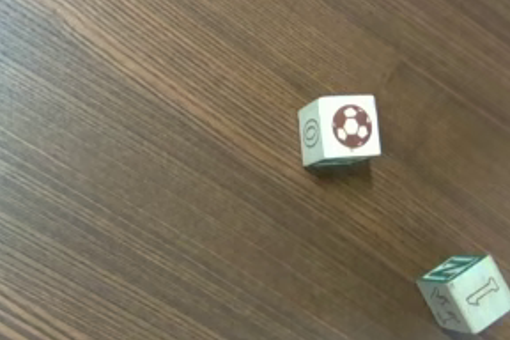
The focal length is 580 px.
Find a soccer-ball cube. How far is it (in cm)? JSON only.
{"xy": [340, 140], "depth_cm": 27.7}
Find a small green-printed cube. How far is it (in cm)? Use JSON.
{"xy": [466, 291], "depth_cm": 28.5}
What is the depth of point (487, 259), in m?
0.29
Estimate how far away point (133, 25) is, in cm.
29.4
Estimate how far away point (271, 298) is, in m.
0.30
